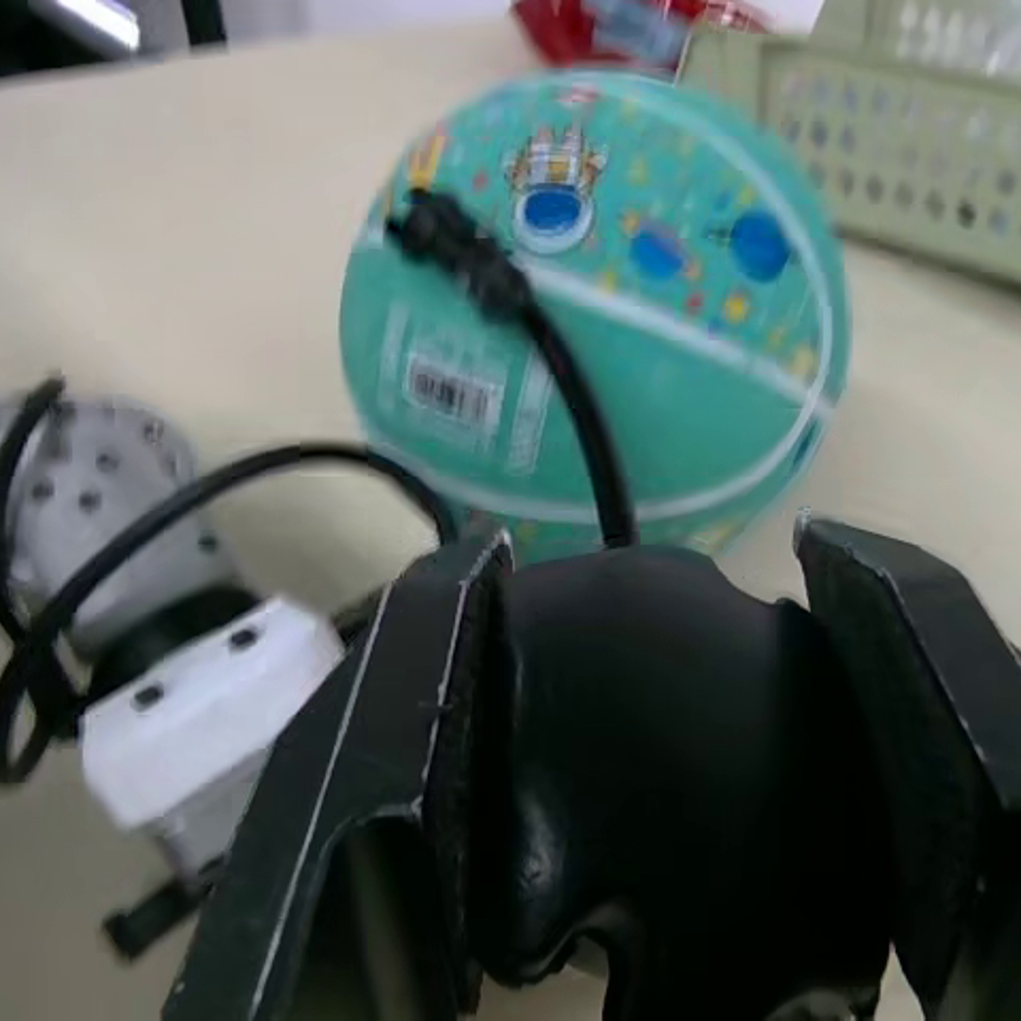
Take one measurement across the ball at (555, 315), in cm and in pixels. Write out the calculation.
Physical size ≈ 15.6 cm
Edges: (340, 325), (848, 302)
Size in the image = √((848 − 340)² + (325 − 302)²) = 509 px
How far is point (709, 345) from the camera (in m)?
0.22
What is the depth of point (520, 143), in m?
0.23
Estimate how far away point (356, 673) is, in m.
0.07
